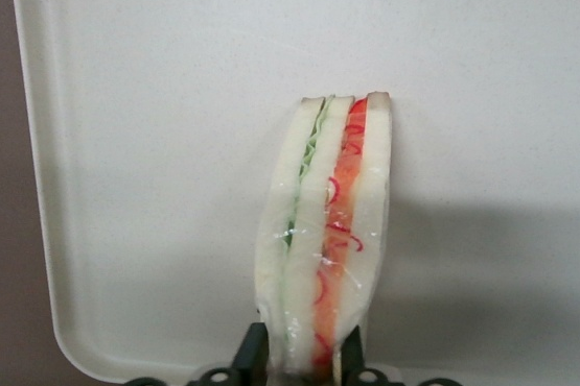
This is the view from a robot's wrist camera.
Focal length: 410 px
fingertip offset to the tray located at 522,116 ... 0.106 m to the right, 0.094 m up, 0.055 m forward.
